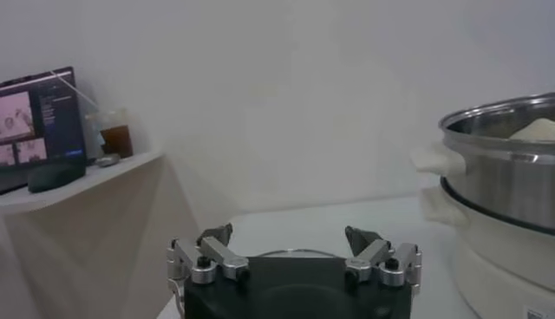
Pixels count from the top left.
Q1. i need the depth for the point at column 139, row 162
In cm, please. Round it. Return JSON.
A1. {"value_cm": 69}

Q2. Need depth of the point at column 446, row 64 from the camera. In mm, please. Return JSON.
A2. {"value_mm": 587}

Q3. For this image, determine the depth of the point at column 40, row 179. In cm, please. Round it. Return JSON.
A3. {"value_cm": 53}

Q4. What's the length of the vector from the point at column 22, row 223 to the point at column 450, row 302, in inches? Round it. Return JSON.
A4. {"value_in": 49}

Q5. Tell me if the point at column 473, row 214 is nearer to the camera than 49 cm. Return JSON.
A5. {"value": true}

